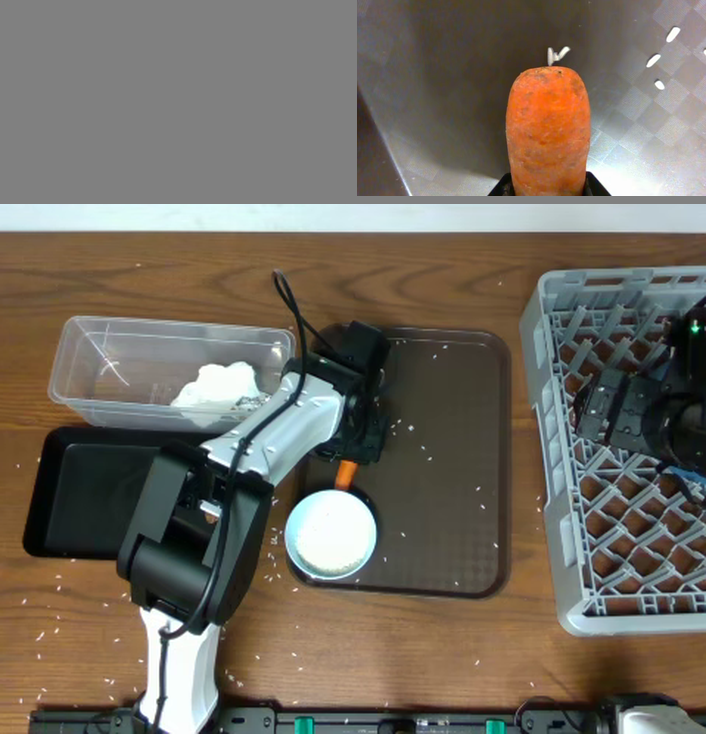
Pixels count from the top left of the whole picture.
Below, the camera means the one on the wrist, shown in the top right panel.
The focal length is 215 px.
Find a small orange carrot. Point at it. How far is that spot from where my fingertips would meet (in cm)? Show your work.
Where the fingertips would meet: pixel (546, 183), depth ≈ 9.5 cm
Small orange carrot: pixel (548, 133), depth ≈ 6.9 cm
Forward = object depth − fingertip depth = 6.9 − 9.5 = -2.6 cm
Right of the fingertips ≈ 0.1 cm
Down from the fingertips ≈ -2.5 cm
Straight-line distance = √(forward² + right² + down²) = √((-2.6)² + 0.1² + (-2.5)²) = 3.6 cm
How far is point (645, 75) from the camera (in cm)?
9.1
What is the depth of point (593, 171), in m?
0.10
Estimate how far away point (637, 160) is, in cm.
10.3
